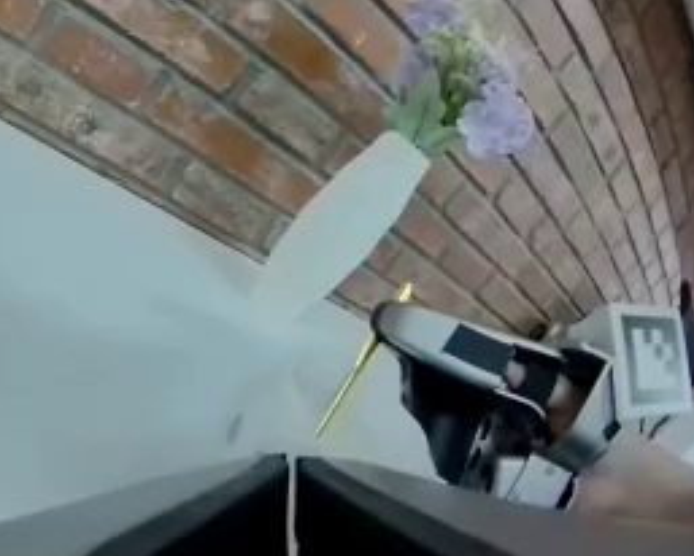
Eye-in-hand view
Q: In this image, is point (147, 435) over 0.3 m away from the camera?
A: No
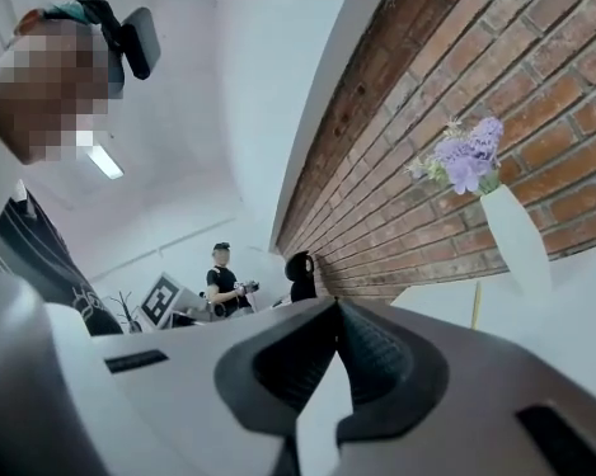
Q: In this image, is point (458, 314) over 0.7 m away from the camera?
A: No
